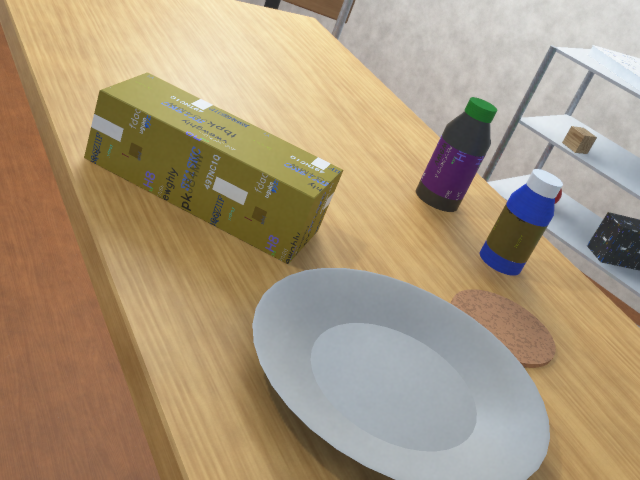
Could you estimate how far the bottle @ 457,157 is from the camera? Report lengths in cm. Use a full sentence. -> In camera coordinates, the bottle @ 457,157 has a depth of 79.9 centimeters.
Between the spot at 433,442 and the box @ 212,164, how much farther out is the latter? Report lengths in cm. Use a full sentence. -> From the viewpoint, the box @ 212,164 is farther than the spot at 433,442 by approximately 11.2 centimeters.
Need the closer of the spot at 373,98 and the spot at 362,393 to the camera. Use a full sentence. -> From the camera's viewpoint, the closer of the spot at 373,98 and the spot at 362,393 is the spot at 362,393.
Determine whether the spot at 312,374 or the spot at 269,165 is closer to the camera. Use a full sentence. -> Measured from the camera, the closer of the spot at 312,374 and the spot at 269,165 is the spot at 312,374.
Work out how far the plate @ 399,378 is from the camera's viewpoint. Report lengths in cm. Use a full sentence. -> Seen from the camera, the plate @ 399,378 lies at a depth of 55.5 centimeters.
